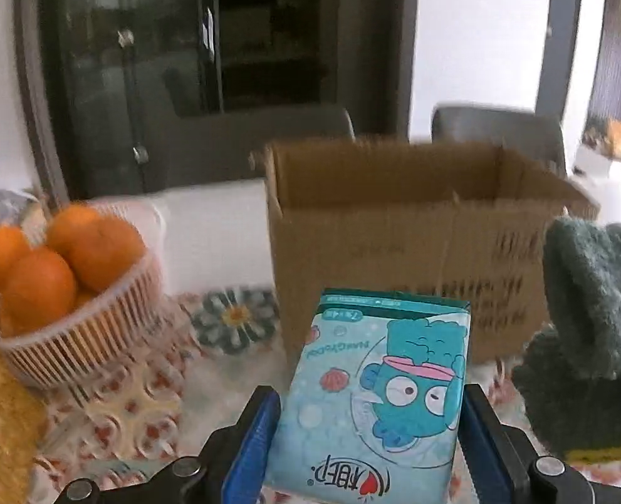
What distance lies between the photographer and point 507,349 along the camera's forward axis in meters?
0.288

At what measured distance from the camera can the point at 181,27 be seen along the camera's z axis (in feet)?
4.100

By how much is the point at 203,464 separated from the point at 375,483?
4.4cm

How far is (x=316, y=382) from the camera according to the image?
109 mm

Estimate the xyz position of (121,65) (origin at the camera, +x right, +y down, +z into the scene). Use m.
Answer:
(-0.780, -0.762, 1.294)

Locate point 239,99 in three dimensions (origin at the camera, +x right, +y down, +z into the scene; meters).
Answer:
(-0.544, -1.123, 2.664)

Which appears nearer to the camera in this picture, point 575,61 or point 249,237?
point 249,237

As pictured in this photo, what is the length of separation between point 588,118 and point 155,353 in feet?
10.215

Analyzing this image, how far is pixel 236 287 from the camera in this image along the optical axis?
0.413 m

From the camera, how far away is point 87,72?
1.276 m

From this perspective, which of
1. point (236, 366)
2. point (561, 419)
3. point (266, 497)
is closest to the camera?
point (561, 419)

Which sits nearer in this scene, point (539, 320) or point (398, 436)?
point (398, 436)

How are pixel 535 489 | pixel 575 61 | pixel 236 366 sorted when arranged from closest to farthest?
pixel 535 489
pixel 236 366
pixel 575 61

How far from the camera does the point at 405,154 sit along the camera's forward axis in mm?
339

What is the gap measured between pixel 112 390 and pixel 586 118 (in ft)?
10.386

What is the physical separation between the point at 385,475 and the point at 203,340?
0.942ft

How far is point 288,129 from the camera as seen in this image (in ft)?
2.146

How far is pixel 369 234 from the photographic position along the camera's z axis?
0.213 metres

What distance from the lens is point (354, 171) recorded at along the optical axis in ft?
1.127

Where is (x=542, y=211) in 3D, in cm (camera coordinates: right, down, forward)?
(14.8, -3.0, 21.5)

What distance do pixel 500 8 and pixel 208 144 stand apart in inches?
52.25

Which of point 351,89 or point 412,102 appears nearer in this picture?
point 412,102

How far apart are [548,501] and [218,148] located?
674mm
